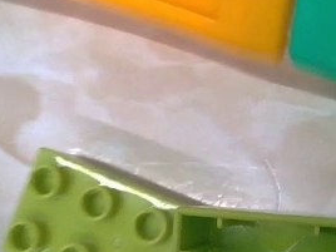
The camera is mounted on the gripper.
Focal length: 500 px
point (246, 67) depth estimate: 14.8 cm
point (223, 34) vs point (237, 231) nearer: point (237, 231)
straight-line distance point (237, 231) to point (16, 38): 11.5 cm
larger camera distance point (16, 38) or point (286, 59): point (16, 38)
